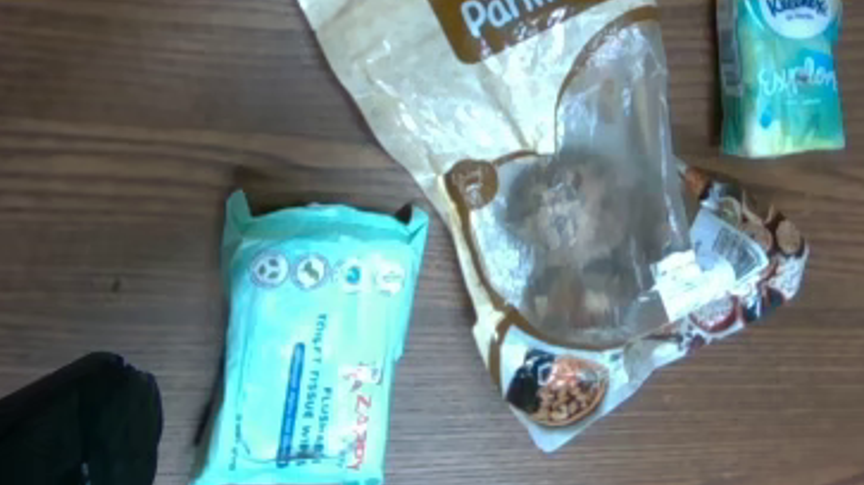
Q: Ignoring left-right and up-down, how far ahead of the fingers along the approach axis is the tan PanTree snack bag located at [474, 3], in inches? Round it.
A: 8 inches
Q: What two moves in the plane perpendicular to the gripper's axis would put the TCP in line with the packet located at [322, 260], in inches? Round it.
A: Left by 3 inches and down by 4 inches
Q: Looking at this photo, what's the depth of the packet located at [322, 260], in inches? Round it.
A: 12 inches
